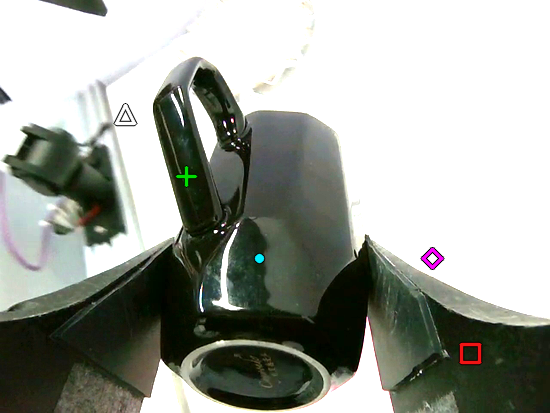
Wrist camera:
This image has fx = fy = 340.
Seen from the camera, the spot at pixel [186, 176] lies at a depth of 10.5 cm.
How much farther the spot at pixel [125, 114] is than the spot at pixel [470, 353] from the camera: 59.5 cm.
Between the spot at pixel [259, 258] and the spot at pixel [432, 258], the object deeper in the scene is the spot at pixel [432, 258].
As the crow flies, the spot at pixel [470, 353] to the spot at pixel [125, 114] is 71.6 cm.
